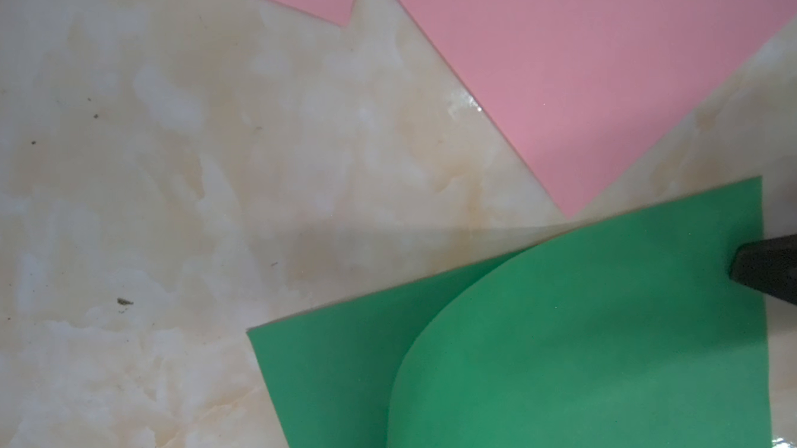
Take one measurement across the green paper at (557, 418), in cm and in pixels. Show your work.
Real size ≈ 14.9 cm
Endpoints: (389, 426), (769, 410)
Size in pixels = √((769 - 389)² + (426 - 410)²) = 380 px
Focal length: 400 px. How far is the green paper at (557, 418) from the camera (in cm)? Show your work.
Depth = focal length × real size / size in pixels = 400 × 14.9 / 380 = 15.7 cm
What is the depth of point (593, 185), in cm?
13.8
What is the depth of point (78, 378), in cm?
16.4
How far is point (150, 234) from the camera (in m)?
0.147
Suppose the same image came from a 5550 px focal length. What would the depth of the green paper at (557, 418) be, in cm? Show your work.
Depth = focal length × real size / size in pixels = 5550 × 14.9 / 380 = 217.6 cm
